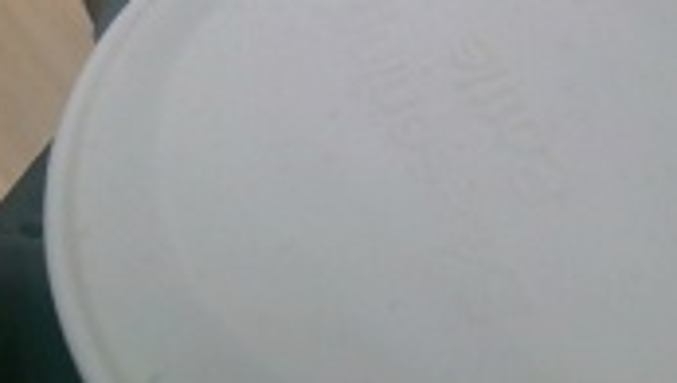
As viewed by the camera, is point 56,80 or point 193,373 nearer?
point 193,373

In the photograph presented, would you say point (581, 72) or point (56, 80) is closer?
point (581, 72)

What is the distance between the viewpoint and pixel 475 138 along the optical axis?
7.5cm

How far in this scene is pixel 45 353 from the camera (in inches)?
2.91

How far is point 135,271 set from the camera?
0.224 ft

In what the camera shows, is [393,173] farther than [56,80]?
No

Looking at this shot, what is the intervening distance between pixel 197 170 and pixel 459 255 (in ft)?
0.08

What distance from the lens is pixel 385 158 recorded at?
74 millimetres

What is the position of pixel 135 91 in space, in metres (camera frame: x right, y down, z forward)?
(-0.018, -0.009, 0.077)

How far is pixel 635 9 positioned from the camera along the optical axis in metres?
0.08

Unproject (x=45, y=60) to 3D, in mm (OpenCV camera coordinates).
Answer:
(-145, -65, 415)

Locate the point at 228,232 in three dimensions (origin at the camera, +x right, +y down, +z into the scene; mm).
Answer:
(-9, 3, 71)

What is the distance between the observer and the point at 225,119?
0.08 meters

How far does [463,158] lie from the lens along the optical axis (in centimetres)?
7.4

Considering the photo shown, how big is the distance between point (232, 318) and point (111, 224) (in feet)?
0.04

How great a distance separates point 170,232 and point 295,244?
0.01 m

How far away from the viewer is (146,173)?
0.239 feet

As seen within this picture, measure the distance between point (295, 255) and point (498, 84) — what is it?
25mm

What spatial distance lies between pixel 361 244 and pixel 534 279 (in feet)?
0.05

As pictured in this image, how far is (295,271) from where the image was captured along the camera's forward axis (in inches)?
2.72

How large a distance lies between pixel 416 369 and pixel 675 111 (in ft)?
0.11
